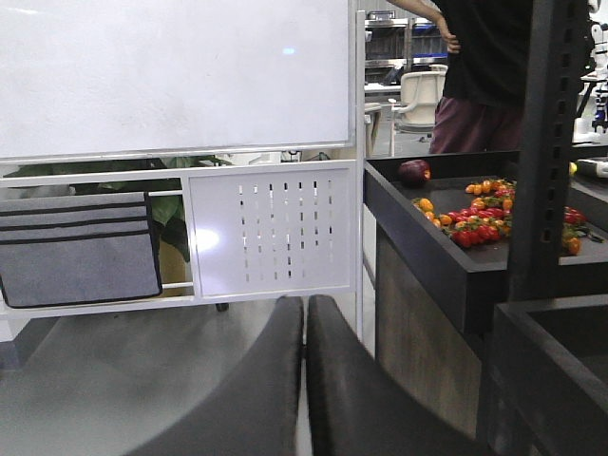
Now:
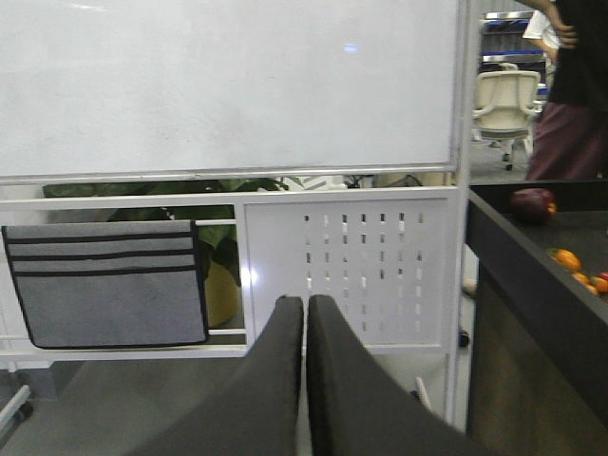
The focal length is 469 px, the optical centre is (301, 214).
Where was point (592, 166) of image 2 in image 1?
[474, 149]
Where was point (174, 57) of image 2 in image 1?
[127, 58]
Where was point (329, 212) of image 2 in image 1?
[257, 182]
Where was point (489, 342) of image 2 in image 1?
[386, 280]
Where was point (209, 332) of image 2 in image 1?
[162, 285]
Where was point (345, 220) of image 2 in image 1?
[271, 189]
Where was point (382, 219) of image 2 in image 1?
[300, 187]
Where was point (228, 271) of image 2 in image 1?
[176, 248]
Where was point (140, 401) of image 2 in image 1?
[99, 365]
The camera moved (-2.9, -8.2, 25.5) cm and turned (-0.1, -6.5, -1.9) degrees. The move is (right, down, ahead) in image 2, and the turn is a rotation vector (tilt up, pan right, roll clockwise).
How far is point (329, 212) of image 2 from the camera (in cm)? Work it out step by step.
Same point in image 1: (257, 182)
Lens distortion: small
Without the rotation = (257, 182) rotated by (0.1, 6.5, 1.9) degrees = (311, 181)
Shift in y = 181 - 212 = -31 px
Pixels from centre = 181 - 214 = -33 px
Depth = (focal length * move down - pixels from centre * move ahead) / shift = (469 * (-8.2) - (-33) * 25.5) / (-31) = (-3845.8 - (-841.5)) / (-31) = -3004.3 / (-31) = 96.9 cm
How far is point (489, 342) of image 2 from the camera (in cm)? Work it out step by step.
Same point in image 1: (386, 280)
Lens distortion: small
Without the rotation = (386, 280) rotated by (0.1, 6.5, 1.9) degrees = (440, 285)
Shift in y = 285 - 342 = -57 px
Pixels from centre = 285 - 214 = 71 px
Depth = (focal length * move down - pixels from centre * move ahead) / shift = (469 * (-8.2) - 71 * 25.5) / (-57) = (-3845.8 - 1810.5) / (-57) = -5656.3 / (-57) = 99.2 cm
